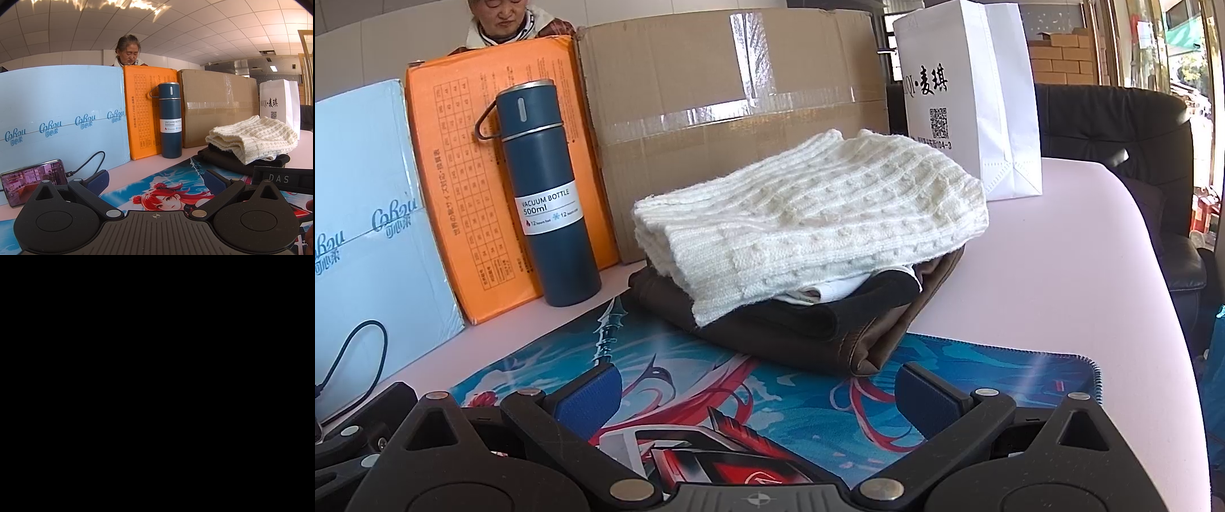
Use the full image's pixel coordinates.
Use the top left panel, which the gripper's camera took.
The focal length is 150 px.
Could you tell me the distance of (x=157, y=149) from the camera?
477mm

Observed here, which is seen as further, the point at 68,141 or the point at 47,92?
the point at 68,141

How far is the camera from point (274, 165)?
21.6cm

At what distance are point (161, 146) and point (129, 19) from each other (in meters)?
2.928

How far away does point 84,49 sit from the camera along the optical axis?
3125 millimetres

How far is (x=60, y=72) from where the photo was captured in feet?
0.825

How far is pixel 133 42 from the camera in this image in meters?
0.864

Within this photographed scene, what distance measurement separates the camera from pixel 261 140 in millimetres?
246

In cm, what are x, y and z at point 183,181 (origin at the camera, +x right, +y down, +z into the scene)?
(5.4, 9.8, 29.2)

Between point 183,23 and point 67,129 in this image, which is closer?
point 67,129

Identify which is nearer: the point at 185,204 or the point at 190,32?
the point at 185,204

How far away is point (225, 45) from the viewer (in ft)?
11.142

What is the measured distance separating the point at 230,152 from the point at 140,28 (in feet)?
10.939

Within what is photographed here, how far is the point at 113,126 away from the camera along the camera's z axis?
0.373 m

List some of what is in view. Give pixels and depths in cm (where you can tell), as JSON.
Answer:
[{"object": "orange box", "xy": [145, 109], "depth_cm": 44.0}, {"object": "light blue box", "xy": [58, 117], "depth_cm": 26.4}, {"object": "phone", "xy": [34, 183]}]

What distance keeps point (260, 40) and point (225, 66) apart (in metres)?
2.380

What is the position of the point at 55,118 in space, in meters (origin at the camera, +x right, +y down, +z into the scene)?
(-0.220, -0.037, 0.258)

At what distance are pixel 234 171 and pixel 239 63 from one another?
597.4cm
